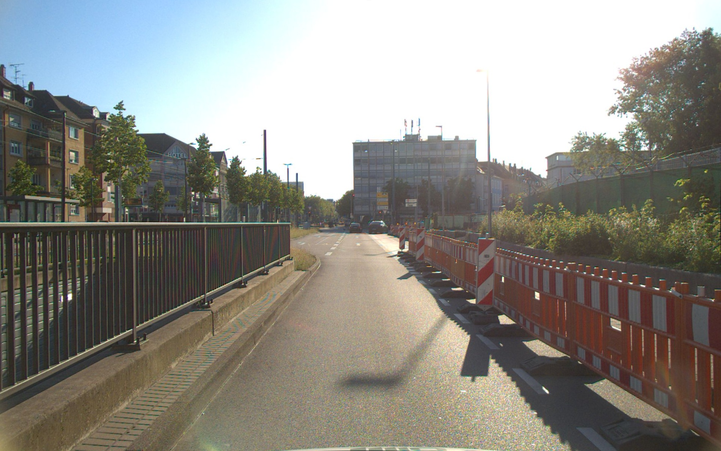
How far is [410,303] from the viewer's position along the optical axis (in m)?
11.8

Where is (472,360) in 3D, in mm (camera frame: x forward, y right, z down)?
(6953, 1212, 1509)

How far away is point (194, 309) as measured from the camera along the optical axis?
738 cm

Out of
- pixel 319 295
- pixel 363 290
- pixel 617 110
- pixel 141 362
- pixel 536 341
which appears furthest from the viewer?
pixel 617 110

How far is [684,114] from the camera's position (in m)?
57.2

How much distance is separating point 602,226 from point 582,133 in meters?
61.6

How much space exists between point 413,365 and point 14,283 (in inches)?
170

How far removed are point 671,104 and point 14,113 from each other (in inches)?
3054

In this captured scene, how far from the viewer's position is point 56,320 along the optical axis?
3786mm

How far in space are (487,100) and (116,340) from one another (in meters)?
27.4

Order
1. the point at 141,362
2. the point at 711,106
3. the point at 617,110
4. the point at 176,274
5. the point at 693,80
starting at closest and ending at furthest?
the point at 141,362 → the point at 176,274 → the point at 711,106 → the point at 693,80 → the point at 617,110

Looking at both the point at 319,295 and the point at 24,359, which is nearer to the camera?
the point at 24,359

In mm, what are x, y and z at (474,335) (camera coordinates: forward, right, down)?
(8473, 1515, 1506)

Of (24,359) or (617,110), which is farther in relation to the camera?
(617,110)

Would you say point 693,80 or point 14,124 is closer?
point 693,80

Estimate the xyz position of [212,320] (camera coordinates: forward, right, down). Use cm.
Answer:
(717, -182, 111)

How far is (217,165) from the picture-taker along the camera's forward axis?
32.8 meters

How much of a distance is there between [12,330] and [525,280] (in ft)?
20.8

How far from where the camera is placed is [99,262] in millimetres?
4424

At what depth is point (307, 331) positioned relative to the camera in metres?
8.61

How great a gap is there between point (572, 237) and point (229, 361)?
1049 centimetres

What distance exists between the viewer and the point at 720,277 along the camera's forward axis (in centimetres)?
863

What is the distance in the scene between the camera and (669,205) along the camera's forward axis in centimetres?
1661
